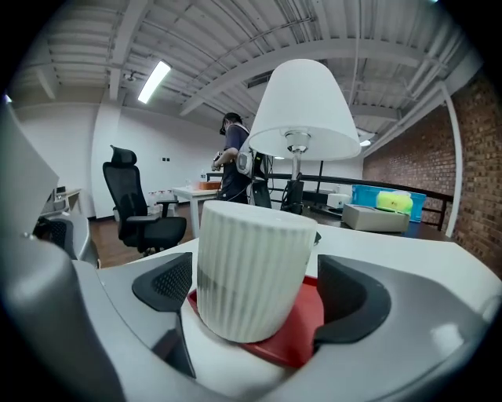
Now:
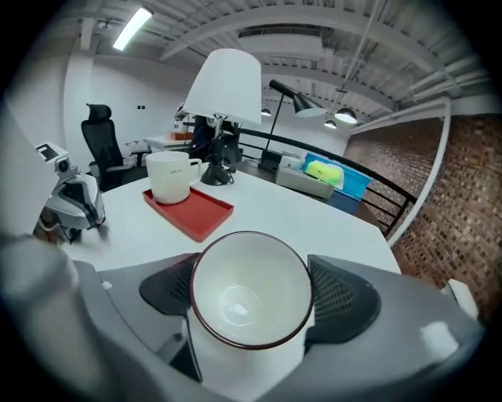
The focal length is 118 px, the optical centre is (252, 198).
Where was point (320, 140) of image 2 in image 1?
[336, 170]
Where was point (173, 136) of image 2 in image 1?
[201, 186]
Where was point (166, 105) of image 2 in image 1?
[189, 158]
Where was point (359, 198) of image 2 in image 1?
[419, 219]
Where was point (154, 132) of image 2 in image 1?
[181, 182]
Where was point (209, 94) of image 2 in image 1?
[312, 107]
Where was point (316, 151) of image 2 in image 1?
[347, 182]
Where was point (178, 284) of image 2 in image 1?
on the gripper
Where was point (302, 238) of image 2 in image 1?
out of view
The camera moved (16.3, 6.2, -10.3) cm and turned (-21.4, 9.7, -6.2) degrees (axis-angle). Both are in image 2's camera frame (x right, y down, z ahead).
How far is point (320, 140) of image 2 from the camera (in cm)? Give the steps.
In image 1: (336, 170)
Lens distortion: too large to triangulate
Estimated depth ≈ 398.7 cm
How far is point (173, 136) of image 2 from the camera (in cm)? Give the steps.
In image 1: (201, 186)
Lens distortion: too large to triangulate
Estimated depth ≈ 103.1 cm
